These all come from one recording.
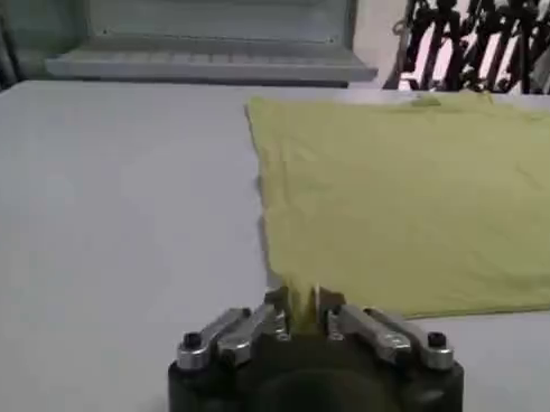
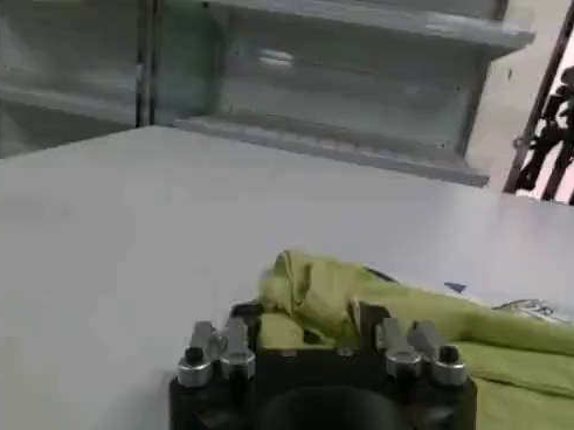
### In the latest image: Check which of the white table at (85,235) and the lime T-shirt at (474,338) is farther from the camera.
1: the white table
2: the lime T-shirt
1

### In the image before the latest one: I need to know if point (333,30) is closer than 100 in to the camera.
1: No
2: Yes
2

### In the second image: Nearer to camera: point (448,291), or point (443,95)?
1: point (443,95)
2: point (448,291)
2

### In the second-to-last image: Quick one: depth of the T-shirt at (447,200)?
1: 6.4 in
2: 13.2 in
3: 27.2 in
2

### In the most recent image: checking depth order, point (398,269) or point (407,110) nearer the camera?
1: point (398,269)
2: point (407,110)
1

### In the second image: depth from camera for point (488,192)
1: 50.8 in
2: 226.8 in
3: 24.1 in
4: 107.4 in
3

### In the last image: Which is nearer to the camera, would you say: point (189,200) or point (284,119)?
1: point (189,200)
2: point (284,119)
1

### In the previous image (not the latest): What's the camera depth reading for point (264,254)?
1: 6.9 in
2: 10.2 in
2

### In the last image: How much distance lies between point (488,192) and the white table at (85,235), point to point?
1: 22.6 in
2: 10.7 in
1

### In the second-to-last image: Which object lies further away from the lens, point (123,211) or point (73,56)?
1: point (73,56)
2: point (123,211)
1

